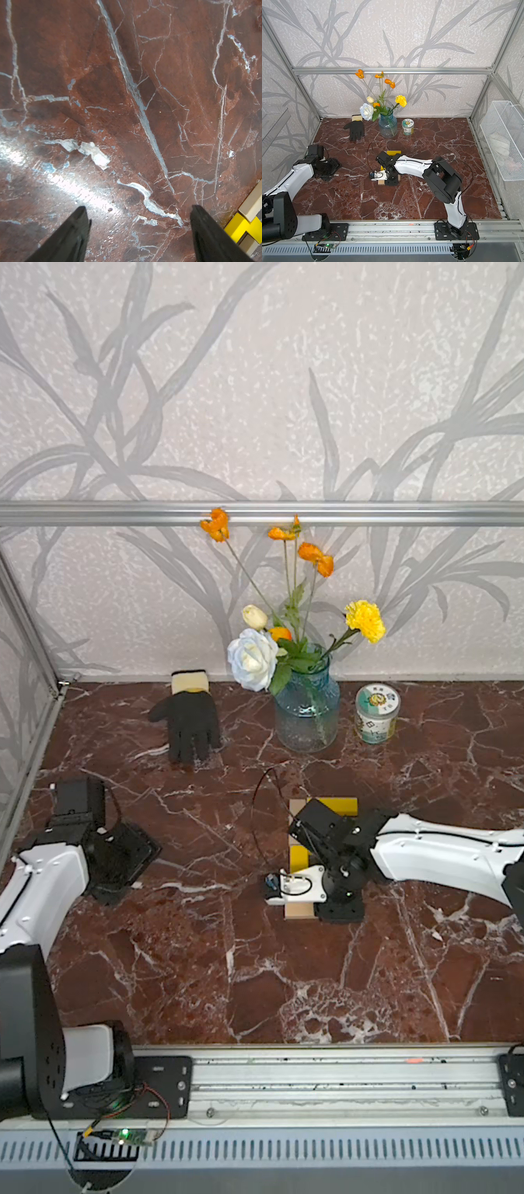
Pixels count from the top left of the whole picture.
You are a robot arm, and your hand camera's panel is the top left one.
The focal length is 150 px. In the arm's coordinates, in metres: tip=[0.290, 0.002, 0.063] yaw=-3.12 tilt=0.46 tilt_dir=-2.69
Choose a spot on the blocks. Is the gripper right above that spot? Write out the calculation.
Blocks: at (259, 195)
Where the gripper would land: (117, 170)
Offset right in the picture: about 0.235 m
Offset up in the picture: about -0.092 m
Picture right, in the arm's axes = (cos(yaw), sin(yaw)) = (cos(-3.12), sin(-3.12)) = (-1.000, -0.022)
Picture up, in the arm's axes = (-sin(yaw), cos(yaw)) = (0.022, -1.000)
Move = offset right * picture right + offset up * picture up = 0.235 * (-1.000, -0.022) + (-0.092) * (0.022, -1.000) = (-0.237, 0.087) m
Target = tip + move = (0.290, 0.002) + (-0.237, 0.087) = (0.053, 0.089) m
Length of the move = sqrt((-0.237)^2 + 0.087^2) = 0.252 m
Lined up (within 0.02 m)? 0.252 >= 0.02, so no
